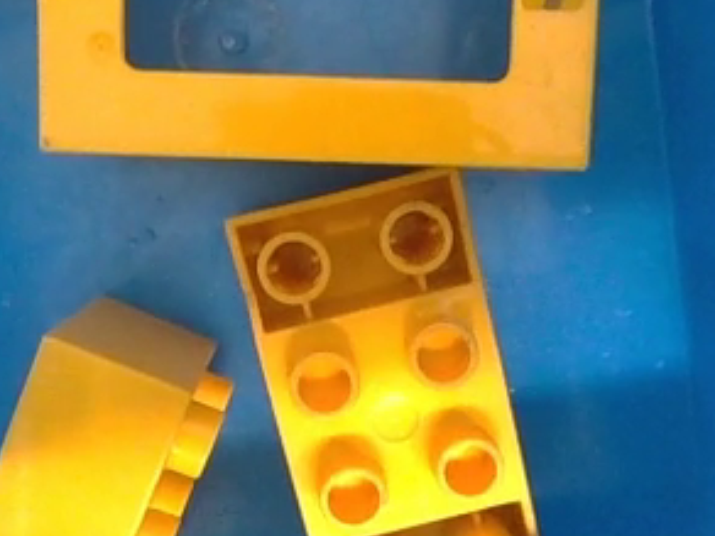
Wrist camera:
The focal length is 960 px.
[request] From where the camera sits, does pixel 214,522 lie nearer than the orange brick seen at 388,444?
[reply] Nope
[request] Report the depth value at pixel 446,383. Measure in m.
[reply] 0.13 m
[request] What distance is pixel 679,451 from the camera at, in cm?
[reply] 15 cm
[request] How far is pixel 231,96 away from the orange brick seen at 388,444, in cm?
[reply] 5 cm
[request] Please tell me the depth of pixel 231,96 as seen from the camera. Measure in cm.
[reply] 11 cm
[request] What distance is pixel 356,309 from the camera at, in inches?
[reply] 5 in
